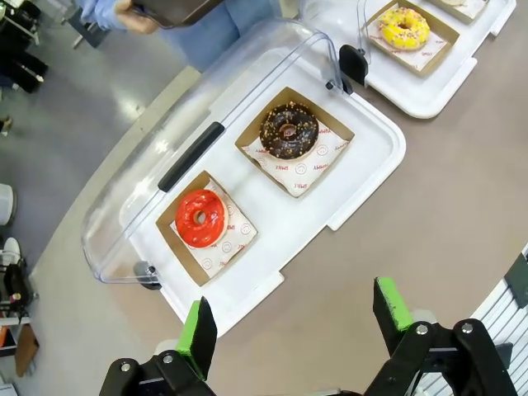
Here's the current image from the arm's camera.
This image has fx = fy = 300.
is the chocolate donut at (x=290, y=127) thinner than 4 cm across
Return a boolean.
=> false
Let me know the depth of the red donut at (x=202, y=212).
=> Maybe 47.8 cm.
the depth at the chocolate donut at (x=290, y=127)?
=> It's roughly 45.3 cm from the lens.
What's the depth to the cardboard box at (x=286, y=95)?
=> 46.6 cm, roughly.
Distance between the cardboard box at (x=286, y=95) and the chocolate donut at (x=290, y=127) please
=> Straight line: 6.0 cm.
